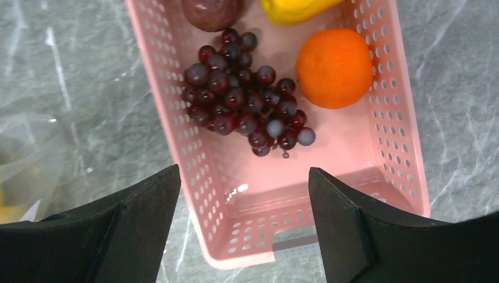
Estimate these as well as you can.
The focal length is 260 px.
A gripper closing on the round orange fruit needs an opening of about 66 millimeters.
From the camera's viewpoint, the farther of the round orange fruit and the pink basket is the pink basket.
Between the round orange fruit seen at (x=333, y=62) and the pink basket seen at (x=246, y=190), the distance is 178 millimeters.
